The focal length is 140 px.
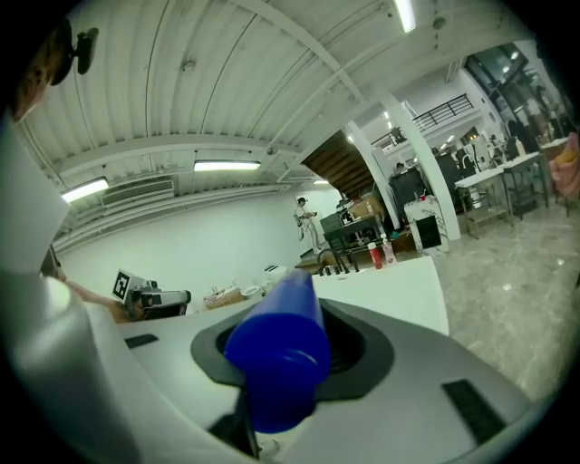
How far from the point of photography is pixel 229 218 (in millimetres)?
3117

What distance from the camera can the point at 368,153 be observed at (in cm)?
230.4

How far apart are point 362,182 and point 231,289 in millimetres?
4368

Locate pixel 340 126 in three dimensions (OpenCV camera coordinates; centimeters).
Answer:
(92.6, -208.0, 221.1)

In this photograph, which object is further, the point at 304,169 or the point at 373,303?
the point at 304,169

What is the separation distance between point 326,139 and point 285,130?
0.93 m

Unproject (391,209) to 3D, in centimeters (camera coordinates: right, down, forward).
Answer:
(178.6, -41.3, 217.0)

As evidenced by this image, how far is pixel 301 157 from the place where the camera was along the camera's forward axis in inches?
116.28

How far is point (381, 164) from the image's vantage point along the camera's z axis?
261.6cm

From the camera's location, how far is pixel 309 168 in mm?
3487

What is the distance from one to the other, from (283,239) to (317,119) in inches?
120.72

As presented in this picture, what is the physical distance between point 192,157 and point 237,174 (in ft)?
4.03

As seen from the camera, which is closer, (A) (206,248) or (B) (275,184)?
(A) (206,248)

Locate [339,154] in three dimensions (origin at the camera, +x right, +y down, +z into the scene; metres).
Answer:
(1.167, -1.963, 3.079)

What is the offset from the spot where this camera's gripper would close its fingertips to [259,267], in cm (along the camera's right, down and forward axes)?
(-80.6, 81.1, 312.3)

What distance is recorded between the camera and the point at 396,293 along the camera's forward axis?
24.86 inches

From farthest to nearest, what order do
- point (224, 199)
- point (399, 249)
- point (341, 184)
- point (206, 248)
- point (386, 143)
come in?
point (386, 143) > point (341, 184) > point (224, 199) > point (206, 248) > point (399, 249)

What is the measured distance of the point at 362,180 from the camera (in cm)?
373.4

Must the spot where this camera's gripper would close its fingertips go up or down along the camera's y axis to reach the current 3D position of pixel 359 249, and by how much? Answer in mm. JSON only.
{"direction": "down", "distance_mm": 263}

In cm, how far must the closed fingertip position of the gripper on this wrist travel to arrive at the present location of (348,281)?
110.6

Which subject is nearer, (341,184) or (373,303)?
(373,303)

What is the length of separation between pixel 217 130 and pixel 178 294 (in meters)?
2.27

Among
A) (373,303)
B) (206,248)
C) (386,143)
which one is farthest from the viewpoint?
(386,143)

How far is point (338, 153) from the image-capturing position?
3082 mm

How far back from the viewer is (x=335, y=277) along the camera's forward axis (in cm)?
120.7

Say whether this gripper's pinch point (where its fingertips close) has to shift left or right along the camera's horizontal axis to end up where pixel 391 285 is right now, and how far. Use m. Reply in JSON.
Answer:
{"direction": "right", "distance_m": 0.615}

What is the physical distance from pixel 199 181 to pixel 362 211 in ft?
10.79
